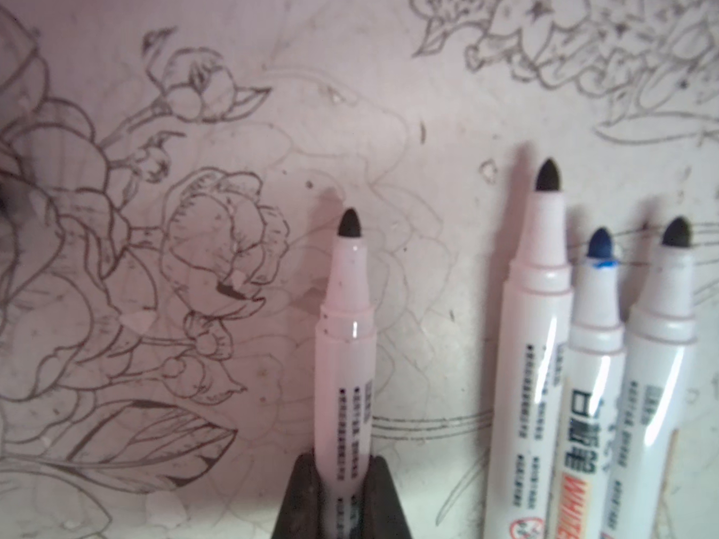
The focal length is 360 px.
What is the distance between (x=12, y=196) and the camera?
0.072 m

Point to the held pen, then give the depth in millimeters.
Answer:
(342, 359), 76 millimeters

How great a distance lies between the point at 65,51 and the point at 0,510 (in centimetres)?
11.0

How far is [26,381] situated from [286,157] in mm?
81

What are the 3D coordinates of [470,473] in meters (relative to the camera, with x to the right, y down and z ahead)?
(0.030, 0.053, 0.101)

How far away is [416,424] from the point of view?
3.75 inches

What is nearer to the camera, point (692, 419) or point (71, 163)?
point (71, 163)

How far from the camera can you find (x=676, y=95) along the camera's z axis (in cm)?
8.1

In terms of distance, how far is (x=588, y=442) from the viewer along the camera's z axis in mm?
87

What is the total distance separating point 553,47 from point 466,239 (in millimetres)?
39

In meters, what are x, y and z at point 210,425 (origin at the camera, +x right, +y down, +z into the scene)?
(-0.038, 0.037, 0.089)

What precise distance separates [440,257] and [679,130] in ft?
0.187

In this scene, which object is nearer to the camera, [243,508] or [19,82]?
[19,82]

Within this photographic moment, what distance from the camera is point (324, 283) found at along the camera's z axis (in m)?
0.083

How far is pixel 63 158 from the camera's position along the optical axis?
0.071 metres

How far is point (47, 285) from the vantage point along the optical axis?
7.7 cm

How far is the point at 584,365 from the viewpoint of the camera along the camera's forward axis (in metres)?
0.083
